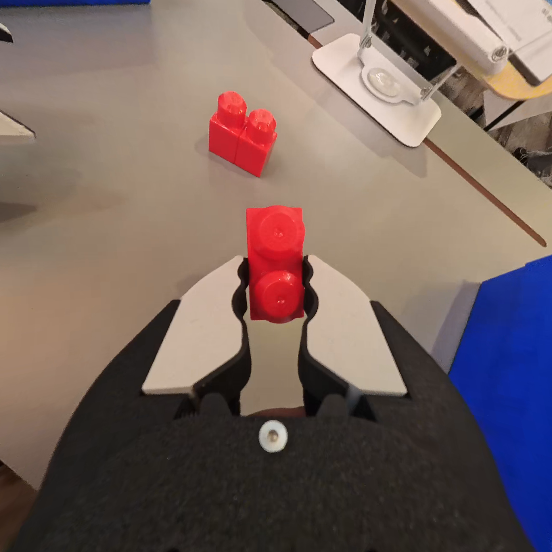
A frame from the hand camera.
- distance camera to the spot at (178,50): 295 mm
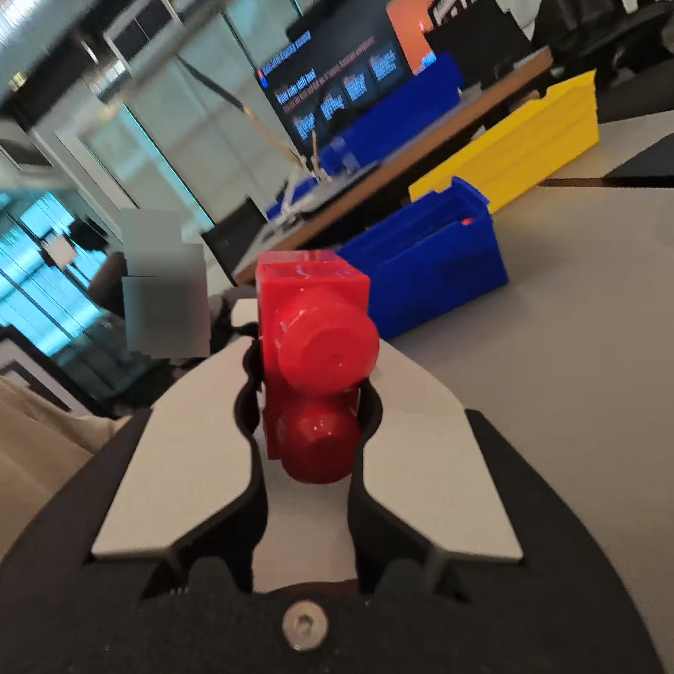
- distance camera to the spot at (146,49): 3698 mm
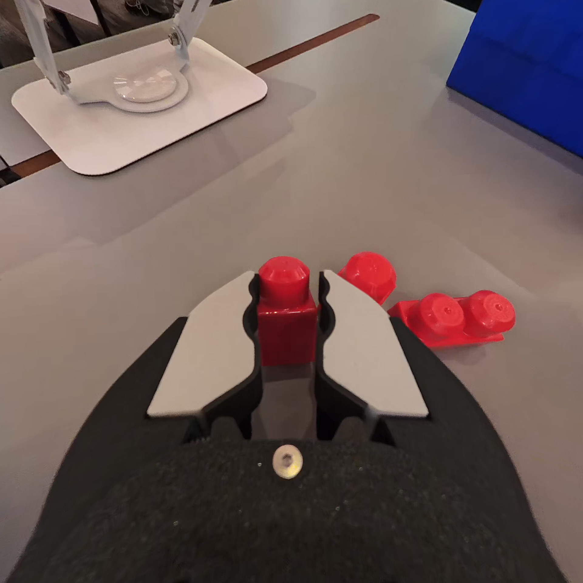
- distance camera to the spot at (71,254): 184 mm
